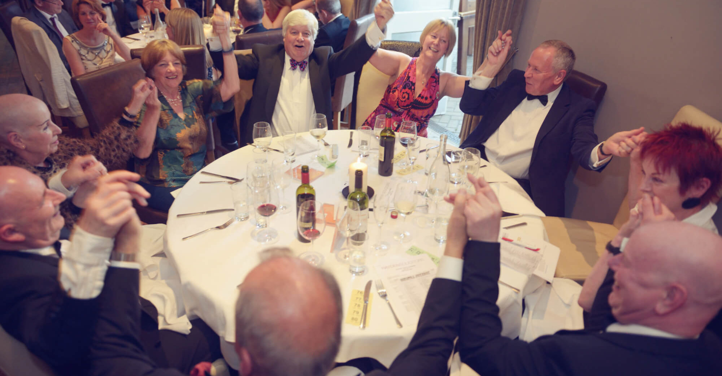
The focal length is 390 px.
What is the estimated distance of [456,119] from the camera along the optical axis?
5430mm

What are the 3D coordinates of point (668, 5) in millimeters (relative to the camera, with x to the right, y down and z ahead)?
(1862, -1101, 2393)

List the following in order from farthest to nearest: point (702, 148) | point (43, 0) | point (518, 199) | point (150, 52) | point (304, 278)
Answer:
1. point (43, 0)
2. point (150, 52)
3. point (518, 199)
4. point (702, 148)
5. point (304, 278)

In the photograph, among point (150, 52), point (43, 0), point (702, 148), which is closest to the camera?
point (702, 148)

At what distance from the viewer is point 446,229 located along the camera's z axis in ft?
5.54

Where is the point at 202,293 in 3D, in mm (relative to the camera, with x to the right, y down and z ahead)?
(-552, 366, 1375)

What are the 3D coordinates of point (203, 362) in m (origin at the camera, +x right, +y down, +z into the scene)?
(-0.53, 0.59, 1.32)

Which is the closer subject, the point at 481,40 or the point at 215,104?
the point at 215,104

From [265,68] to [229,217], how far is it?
1710 mm

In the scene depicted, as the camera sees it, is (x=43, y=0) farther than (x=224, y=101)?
Yes

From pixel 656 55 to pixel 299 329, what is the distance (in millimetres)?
2810

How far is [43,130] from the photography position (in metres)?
1.80

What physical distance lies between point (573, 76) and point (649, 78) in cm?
46

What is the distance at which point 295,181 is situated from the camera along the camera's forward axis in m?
2.07

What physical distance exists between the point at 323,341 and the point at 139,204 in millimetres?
2182

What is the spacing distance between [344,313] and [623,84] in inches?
101

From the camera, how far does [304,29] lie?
117 inches

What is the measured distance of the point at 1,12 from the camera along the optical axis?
3461 mm

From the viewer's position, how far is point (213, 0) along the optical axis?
687cm

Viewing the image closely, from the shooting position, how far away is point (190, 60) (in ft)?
9.95

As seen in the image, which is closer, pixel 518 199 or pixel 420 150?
pixel 518 199

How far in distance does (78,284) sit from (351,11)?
20.1ft

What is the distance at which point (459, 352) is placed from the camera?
1191 mm
